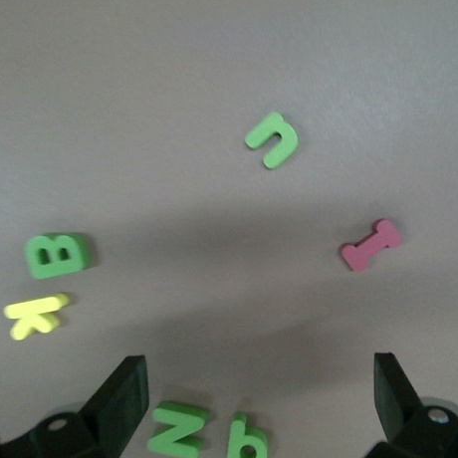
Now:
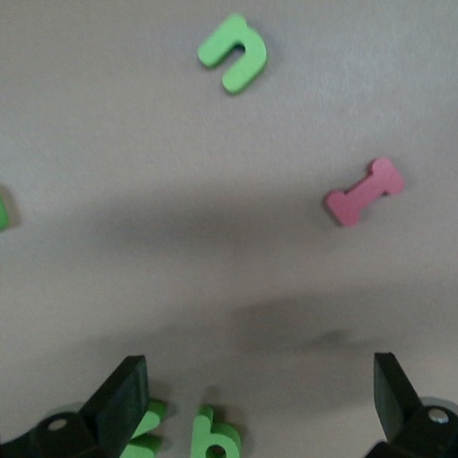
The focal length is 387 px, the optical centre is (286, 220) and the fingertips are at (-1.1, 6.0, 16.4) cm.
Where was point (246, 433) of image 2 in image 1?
[272, 436]
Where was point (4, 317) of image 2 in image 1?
[82, 336]
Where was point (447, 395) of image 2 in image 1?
[446, 394]
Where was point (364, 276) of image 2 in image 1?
[370, 309]
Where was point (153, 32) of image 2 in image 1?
[211, 121]
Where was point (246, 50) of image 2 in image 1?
[282, 137]
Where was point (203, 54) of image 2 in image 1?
[249, 139]
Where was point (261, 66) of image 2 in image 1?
[293, 149]
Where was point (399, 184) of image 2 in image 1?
[398, 240]
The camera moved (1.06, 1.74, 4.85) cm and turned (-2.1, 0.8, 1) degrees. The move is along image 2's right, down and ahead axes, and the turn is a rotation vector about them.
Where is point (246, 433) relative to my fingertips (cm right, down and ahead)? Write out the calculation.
In image 1: (272, 436)
Lens distortion: small
Without the rotation = (272, 436) rotated by (2.1, -0.8, -1) degrees = (270, 418)
Parallax in x = 270 - 246 = 24 px
Pixels from centre = 270 - 286 = -16 px
Depth = (focal length · move right - pixels from centre · move ahead) / parallax = (387 · 1.06 - (-16) · 4.85) / 24 = (410.22 - (-77.6)) / 24 = 487.82 / 24 = 20.3 cm
Right of the camera ≈ -2.2 cm
Down from the camera ≈ 11.3 cm
Offset = (right, down, depth) - fingertips = (-2.2, 11.3, 20.3) - (-1.1, 6.0, 16.4) = (-1.1, 5.3, 3.9) cm
Would the fingertips close on that exact spot? no
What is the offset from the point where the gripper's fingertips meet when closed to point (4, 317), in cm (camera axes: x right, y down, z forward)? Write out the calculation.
In image 1: (82, 336)
Lens distortion: small
Without the rotation = (82, 336) rotated by (2.1, -0.8, -1) degrees = (79, 325)
Parallax in x = 79 - 4 = 75 px
Pixels from centre = 79 - 286 = -207 px
Depth = (focal length · move right - pixels from centre · move ahead) / parallax = (387 · 1.06 - (-207) · 4.85) / 75 = (410.22 - (-1003.95)) / 75 = 1414.17 / 75 = 18.9 cm
Right of the camera ≈ -14.0 cm
Down from the camera ≈ 4.8 cm
Offset = (right, down, depth) - fingertips = (-14.0, 4.8, 18.9) - (-1.1, 6.0, 16.4) = (-12.9, -1.2, 2.5) cm
Would the fingertips close on that exact spot? no
